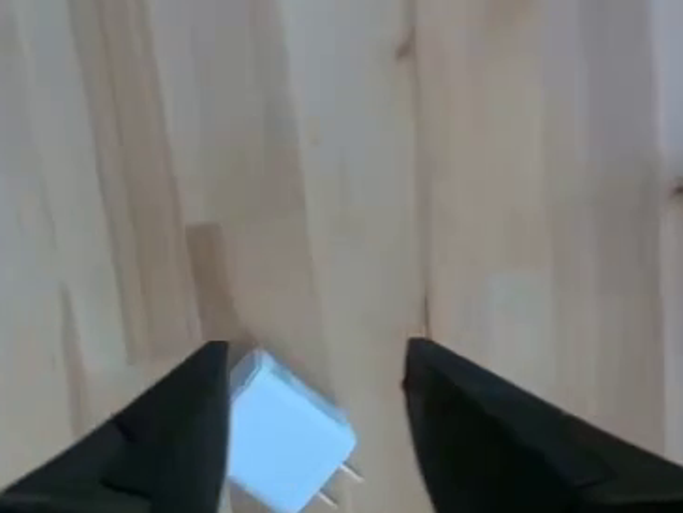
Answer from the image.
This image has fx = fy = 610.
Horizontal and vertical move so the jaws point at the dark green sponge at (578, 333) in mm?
This photo doesn't show any dark green sponge.
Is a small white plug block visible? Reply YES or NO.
YES
